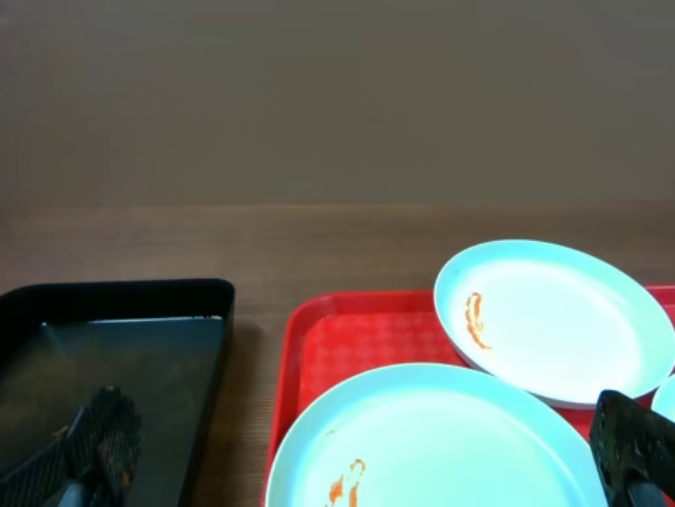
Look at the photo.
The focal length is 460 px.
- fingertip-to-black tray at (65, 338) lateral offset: 24 cm left
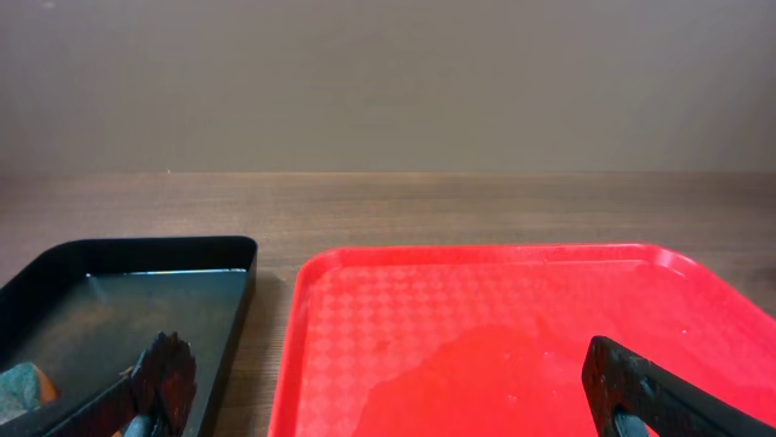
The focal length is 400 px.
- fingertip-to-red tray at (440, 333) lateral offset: 4 cm right
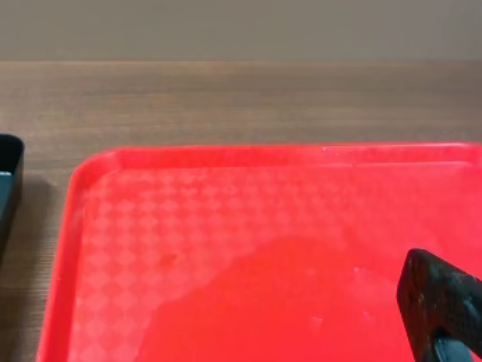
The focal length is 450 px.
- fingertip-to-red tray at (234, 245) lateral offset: 4 cm right
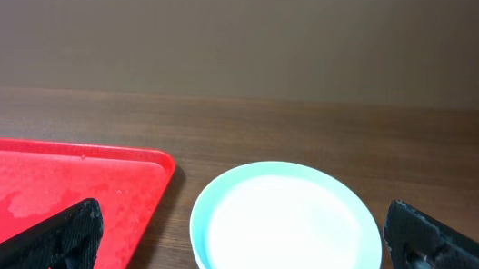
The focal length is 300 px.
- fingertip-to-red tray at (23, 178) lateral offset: 29 cm left
